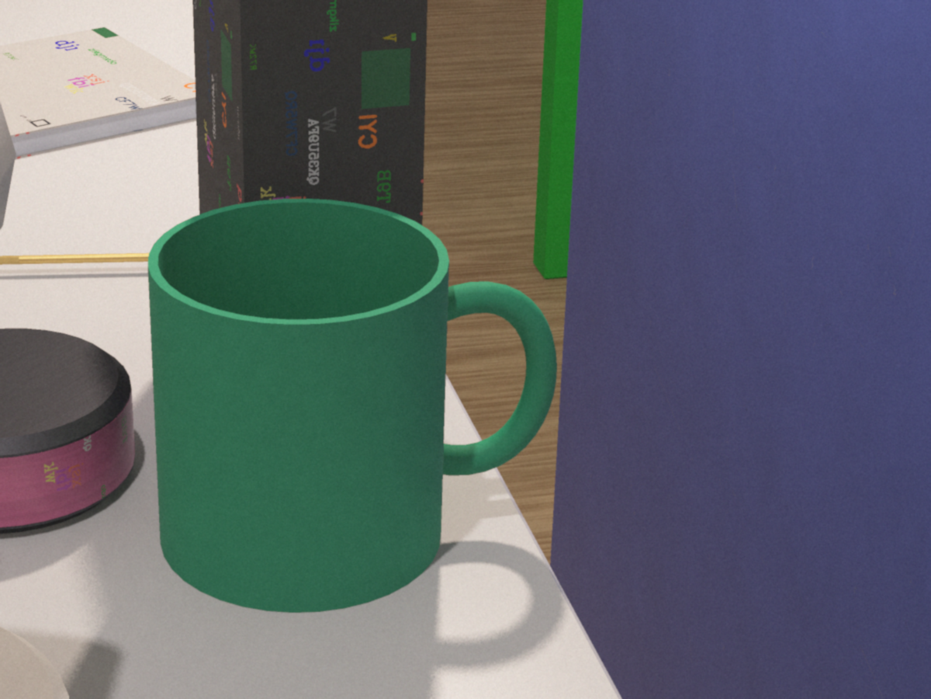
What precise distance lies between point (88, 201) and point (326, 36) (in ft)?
0.860

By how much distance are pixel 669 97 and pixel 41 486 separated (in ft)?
2.372

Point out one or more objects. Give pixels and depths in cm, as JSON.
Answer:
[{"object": "mug", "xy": [314, 406], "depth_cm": 58.4}]

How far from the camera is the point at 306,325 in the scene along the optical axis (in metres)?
0.571

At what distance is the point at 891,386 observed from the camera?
1.015 metres

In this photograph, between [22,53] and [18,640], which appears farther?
[22,53]

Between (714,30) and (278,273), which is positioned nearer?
(278,273)

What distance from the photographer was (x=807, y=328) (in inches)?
43.67

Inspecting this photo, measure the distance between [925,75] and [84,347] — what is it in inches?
17.74

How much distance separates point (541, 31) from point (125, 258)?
99.03 inches

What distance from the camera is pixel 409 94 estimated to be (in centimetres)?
67.7

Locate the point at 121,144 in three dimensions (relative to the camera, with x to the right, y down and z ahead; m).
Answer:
(-0.161, -0.095, 0.949)

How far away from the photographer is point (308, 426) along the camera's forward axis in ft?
1.924

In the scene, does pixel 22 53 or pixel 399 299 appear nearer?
pixel 399 299

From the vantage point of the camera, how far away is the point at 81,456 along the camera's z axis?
0.647 meters

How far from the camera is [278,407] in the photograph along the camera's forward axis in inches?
22.96

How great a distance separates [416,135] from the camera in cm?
68.4

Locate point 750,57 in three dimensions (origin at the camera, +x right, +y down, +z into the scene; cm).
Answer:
(16.1, -16.5, 115.1)
